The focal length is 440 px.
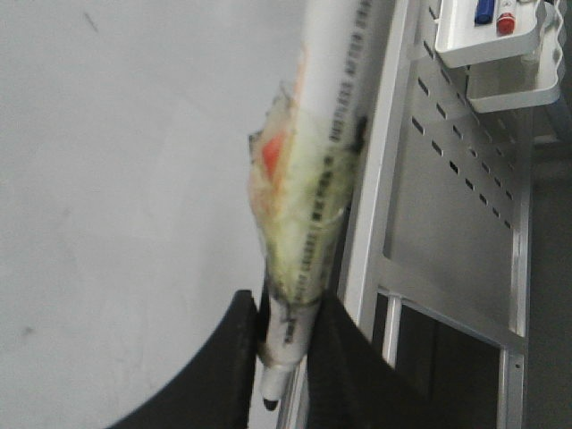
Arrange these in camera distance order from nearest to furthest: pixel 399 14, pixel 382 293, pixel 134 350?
pixel 134 350
pixel 382 293
pixel 399 14

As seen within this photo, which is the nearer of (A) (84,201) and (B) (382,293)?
(A) (84,201)

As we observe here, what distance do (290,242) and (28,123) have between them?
11.1 centimetres

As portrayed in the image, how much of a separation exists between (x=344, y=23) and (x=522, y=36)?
0.37 m

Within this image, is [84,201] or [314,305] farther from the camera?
[84,201]

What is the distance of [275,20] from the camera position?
0.25 metres

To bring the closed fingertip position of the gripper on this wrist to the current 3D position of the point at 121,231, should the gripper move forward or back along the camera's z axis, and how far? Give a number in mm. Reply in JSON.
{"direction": "forward", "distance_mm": 56}

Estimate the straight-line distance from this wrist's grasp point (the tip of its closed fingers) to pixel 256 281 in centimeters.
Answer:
10.7

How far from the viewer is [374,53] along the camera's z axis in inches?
3.02

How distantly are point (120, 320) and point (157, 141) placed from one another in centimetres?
7.3

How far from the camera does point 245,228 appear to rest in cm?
21.9

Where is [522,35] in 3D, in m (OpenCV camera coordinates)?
(0.198, -0.136, 0.374)

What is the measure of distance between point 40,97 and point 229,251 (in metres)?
0.10

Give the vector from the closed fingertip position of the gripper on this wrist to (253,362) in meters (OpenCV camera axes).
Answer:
(-0.006, -0.001, -0.030)

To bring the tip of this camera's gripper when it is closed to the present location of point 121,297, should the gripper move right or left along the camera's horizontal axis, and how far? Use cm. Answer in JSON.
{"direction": "left", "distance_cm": 6.3}

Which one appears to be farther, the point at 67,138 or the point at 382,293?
the point at 382,293

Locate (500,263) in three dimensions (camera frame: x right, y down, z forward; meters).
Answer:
(0.252, 0.079, 0.525)

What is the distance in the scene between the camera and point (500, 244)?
0.53 metres

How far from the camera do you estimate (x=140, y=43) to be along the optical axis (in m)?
0.18

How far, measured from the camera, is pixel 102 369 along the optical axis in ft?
0.54

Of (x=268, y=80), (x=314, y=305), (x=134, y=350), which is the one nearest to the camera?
(x=314, y=305)

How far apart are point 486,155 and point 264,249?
1.588 ft

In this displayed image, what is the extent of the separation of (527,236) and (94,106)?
570mm

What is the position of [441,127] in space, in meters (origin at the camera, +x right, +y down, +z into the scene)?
(0.148, -0.066, 0.424)

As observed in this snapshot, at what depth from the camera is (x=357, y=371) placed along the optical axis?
77mm

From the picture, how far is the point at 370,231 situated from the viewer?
0.971ft

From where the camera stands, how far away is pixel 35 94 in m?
0.15
